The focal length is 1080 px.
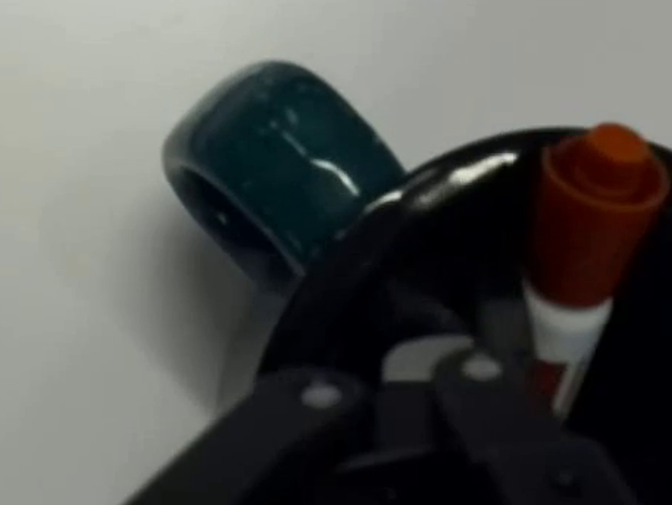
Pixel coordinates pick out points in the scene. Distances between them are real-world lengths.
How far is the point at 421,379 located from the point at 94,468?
129 millimetres

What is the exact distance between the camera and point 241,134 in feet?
0.628

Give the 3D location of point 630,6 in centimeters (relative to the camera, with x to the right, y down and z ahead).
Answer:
(7.6, -6.4, 27.2)

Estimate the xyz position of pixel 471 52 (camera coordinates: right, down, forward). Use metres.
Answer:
(0.034, -0.050, 0.263)

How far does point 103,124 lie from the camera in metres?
0.245

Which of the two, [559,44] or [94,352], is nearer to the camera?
[94,352]

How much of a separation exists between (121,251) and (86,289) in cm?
1.1

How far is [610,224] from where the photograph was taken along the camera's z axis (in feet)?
0.508

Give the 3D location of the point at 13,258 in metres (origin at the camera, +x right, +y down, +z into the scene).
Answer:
(-0.069, 0.001, 0.240)

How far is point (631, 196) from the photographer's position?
0.156 metres

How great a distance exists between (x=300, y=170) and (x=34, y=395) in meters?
0.090

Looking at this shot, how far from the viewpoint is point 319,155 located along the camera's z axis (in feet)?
0.618

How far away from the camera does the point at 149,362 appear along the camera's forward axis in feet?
0.801

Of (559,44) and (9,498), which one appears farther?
(559,44)

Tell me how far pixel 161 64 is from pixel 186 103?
0.035 ft

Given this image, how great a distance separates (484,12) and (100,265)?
0.110m

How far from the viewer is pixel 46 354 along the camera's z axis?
240 mm

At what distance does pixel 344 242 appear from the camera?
0.169 meters

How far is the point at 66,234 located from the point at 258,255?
5.5 centimetres

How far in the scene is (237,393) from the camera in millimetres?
243
